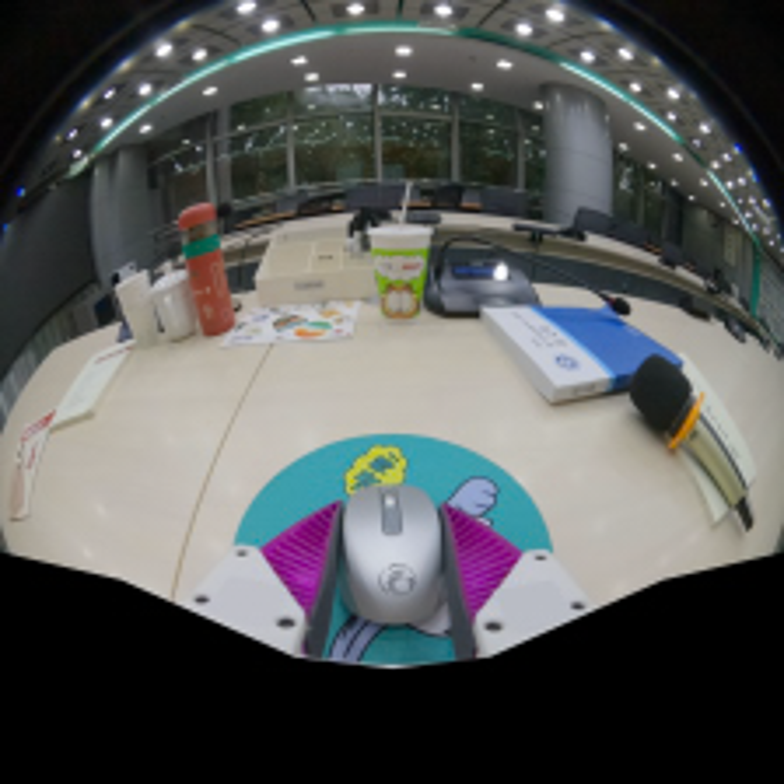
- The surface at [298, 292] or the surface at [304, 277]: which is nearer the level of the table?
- The surface at [298, 292].
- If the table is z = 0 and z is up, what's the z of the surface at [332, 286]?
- About 28mm.
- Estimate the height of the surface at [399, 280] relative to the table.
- About 69mm.
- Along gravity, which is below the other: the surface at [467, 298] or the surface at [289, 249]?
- The surface at [467, 298].
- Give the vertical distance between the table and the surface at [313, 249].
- About 84mm.
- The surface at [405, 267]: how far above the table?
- About 86mm.
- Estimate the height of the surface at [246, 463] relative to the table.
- About 0mm.
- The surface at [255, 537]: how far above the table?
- About 0mm.
